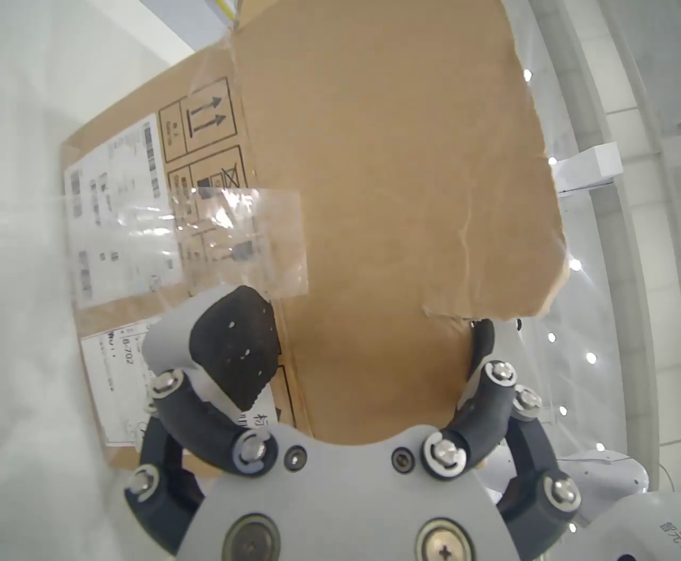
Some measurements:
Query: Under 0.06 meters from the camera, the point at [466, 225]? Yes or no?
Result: no
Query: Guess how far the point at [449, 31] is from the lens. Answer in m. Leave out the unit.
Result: 0.102
